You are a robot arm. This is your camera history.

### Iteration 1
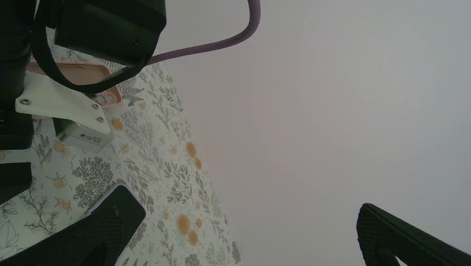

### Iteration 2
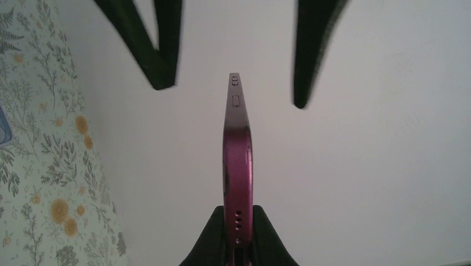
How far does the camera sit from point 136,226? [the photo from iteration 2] 23.1 in
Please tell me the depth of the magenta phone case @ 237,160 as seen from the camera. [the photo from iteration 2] 2.6 in
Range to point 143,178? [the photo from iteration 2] 22.2 in
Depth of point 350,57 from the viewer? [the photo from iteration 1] 18.1 in
